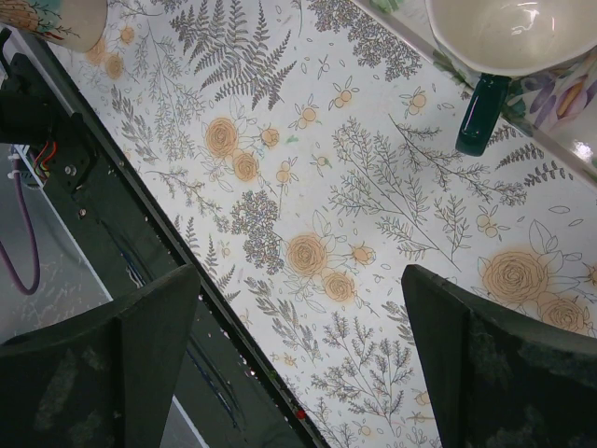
<question>How far forward, along the gripper's axis, is the cream mug seen at (498, 42) from the tips of the jaws? Answer in meters. Format: JSON</question>
<answer>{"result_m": 0.181}</answer>
<question>Is the handle seen at (490, 92) leftward or rightward of the gripper? Format: JSON</question>
<answer>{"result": "right"}</answer>
<question>In the left-right direction, how far is the leaf-print tray seen at (566, 134) from the fingers? Answer in meters. Format: JSON Positive means right.</question>
<answer>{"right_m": 0.182}</answer>
